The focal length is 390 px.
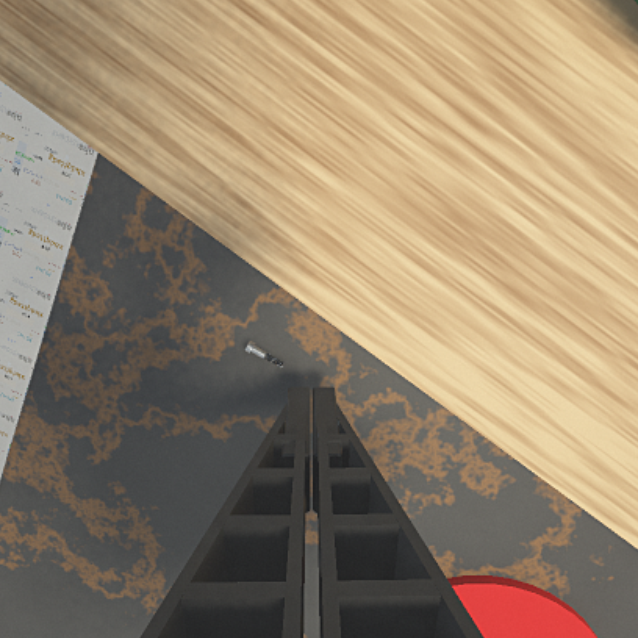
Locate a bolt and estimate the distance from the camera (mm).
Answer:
[263, 354], 153 mm

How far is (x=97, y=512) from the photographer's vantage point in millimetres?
185

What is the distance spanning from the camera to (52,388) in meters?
0.172

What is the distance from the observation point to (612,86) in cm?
12.0

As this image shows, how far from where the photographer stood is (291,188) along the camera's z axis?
139 millimetres

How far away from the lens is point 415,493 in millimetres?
163

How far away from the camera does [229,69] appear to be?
0.132 m

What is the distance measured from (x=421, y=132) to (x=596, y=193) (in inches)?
2.43

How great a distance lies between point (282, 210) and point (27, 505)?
7.35 inches

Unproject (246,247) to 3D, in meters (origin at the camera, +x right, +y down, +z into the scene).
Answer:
(-0.028, -0.027, 0.146)

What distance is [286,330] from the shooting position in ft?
0.504

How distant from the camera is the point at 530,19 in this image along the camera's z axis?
0.118m

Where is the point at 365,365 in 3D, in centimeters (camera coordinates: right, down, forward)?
(1.8, 1.8, 15.3)
